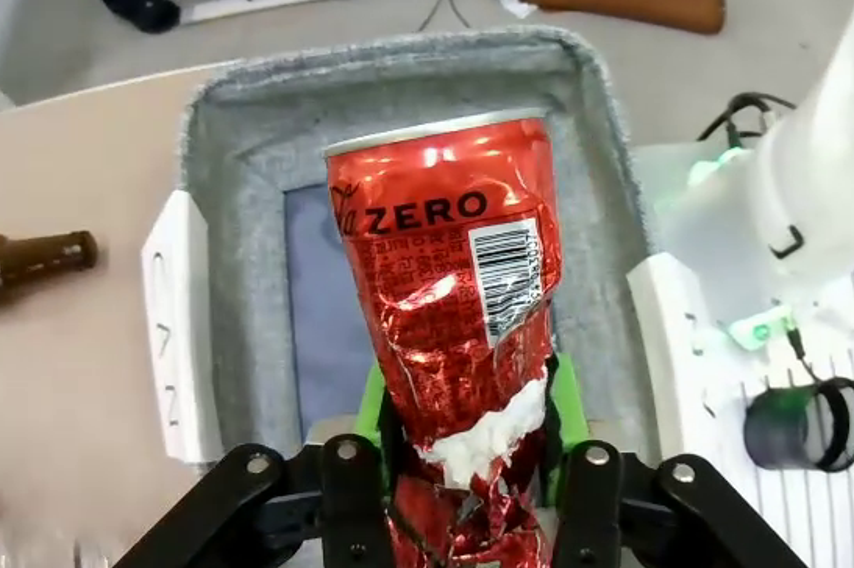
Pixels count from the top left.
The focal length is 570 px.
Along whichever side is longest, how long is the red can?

6.0 cm

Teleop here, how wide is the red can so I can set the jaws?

4.1 cm

